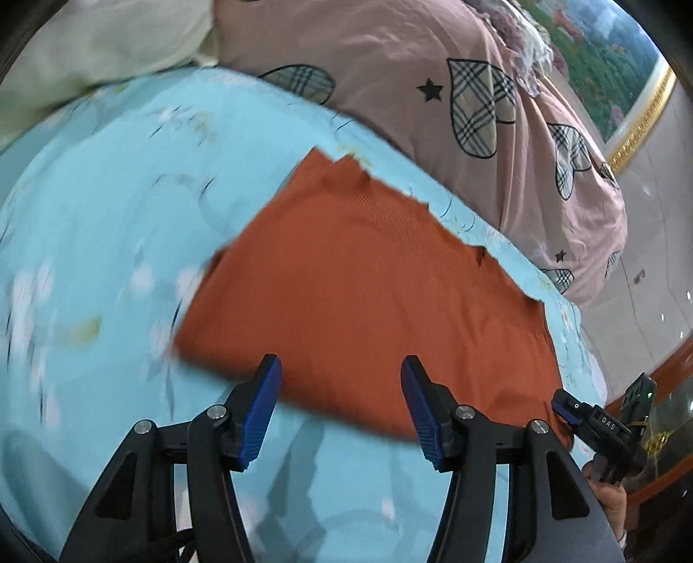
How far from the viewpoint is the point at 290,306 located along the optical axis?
161 mm

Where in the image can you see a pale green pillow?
[95, 52]

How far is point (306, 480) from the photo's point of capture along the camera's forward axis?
0.116 metres

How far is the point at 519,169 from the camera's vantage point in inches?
16.95

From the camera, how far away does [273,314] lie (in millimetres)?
153

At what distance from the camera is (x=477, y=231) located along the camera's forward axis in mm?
477

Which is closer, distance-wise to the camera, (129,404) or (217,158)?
(129,404)

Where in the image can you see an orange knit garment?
[369,277]

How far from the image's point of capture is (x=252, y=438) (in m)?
0.072

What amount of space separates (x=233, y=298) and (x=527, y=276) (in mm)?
618

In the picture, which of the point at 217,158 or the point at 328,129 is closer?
the point at 217,158

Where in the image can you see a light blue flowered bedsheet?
(108, 195)

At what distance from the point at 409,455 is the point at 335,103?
50.5cm

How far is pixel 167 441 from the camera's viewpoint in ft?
0.199

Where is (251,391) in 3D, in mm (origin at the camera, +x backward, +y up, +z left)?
(-86, -36, 32)

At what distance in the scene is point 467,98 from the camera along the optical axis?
340mm

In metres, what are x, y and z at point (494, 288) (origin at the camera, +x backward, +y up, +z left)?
(-0.380, 0.003, -0.246)

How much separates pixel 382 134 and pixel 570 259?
63.3cm

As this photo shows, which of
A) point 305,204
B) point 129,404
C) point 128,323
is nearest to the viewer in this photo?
point 129,404

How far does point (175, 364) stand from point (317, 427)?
8.7cm
